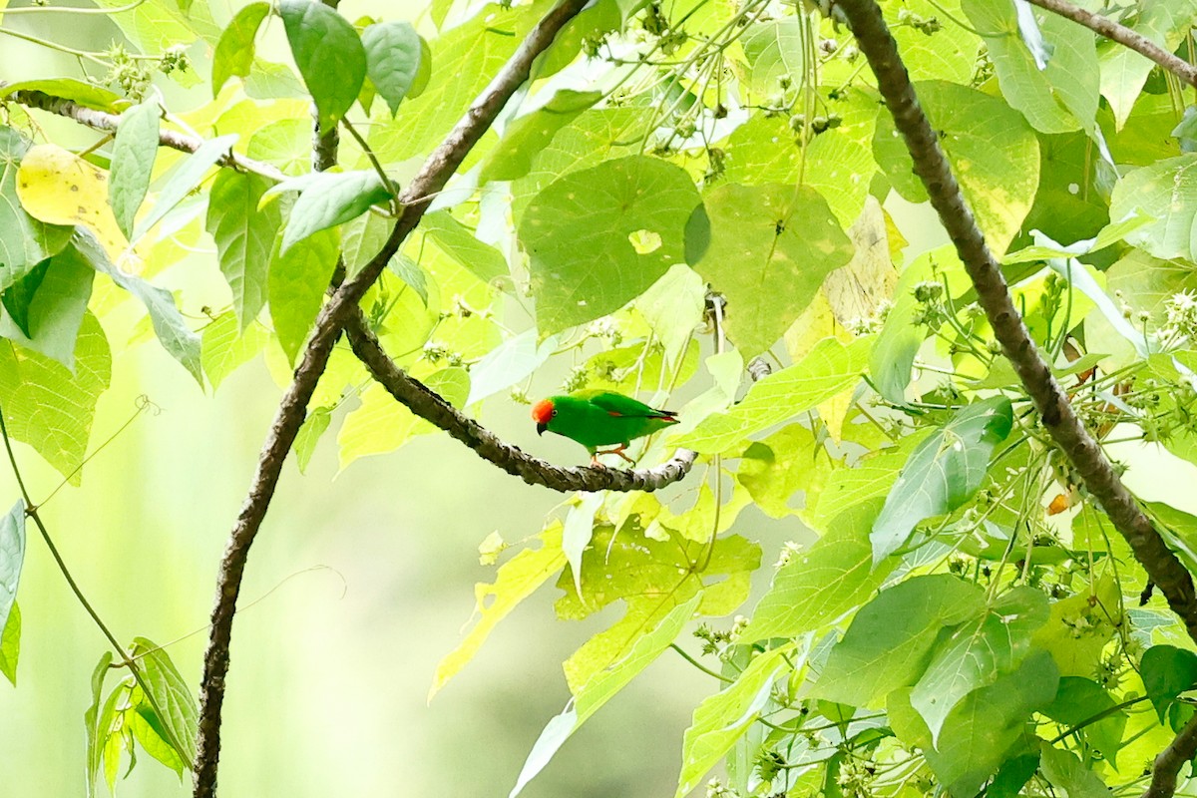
Please tell me the depth of the thin branch located at (489, 438) as seen from the camera.
approx. 102 centimetres

Across, is the thin branch located at (489, 438) bigger than 3 centimetres?
no

how long is the green parrot actually, not in the image
approx. 12 centimetres

I need the length of the yellow leaf located at (503, 598).
approx. 18 centimetres

The green parrot is how far from the camera?
approx. 129 centimetres

From this vantage point, how far off is the green leaf located at (646, 587)?
approx. 134 centimetres

